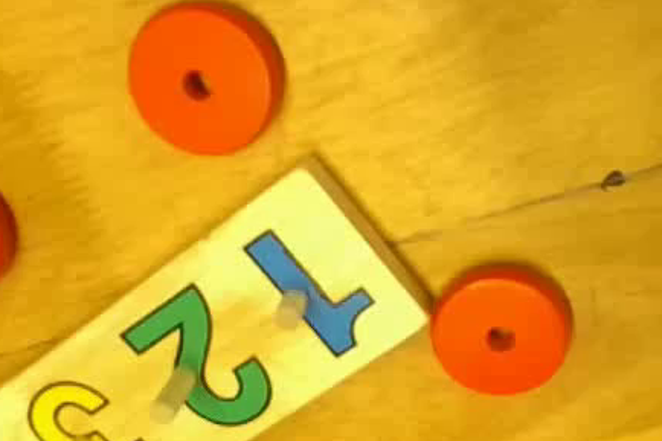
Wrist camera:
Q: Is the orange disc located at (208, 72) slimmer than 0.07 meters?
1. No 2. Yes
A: 2
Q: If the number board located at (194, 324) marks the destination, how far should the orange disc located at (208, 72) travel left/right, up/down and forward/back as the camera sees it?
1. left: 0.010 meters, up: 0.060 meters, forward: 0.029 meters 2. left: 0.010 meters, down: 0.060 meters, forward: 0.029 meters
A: 2
